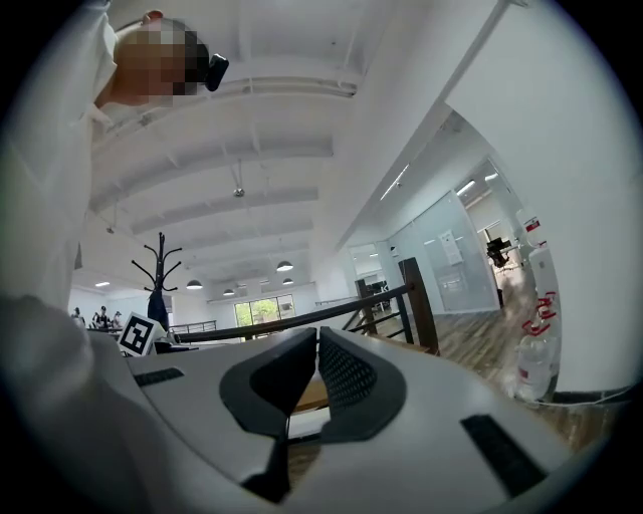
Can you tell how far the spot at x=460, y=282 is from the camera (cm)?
256.1 cm
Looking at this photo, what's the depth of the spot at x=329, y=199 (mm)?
3279 mm
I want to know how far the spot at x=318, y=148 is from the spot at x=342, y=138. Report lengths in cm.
56.5 cm
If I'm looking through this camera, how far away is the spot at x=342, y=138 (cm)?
212.9 cm
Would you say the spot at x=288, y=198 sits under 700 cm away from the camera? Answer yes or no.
Yes
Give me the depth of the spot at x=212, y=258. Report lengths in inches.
198.6 in
